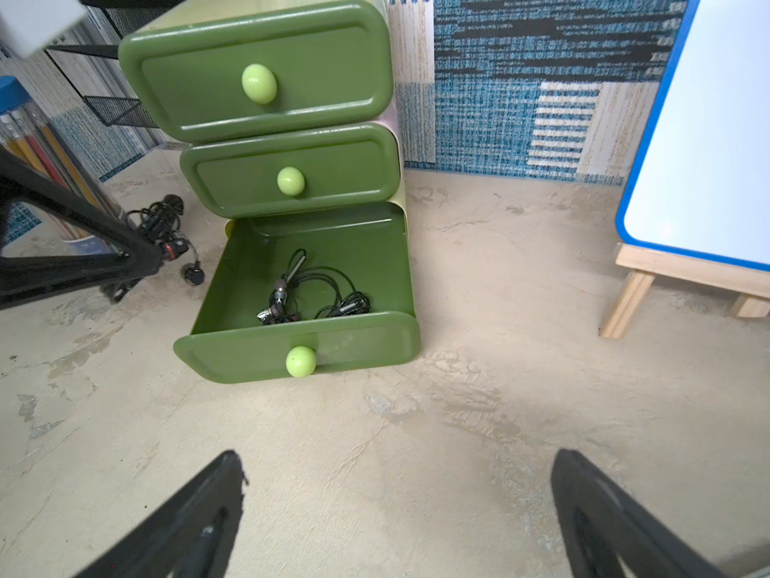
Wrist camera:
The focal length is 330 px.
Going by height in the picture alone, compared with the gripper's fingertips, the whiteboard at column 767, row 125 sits higher.
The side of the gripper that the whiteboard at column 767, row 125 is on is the right.
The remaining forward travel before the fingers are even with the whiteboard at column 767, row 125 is 15.7 cm.
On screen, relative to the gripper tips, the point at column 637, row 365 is higher.
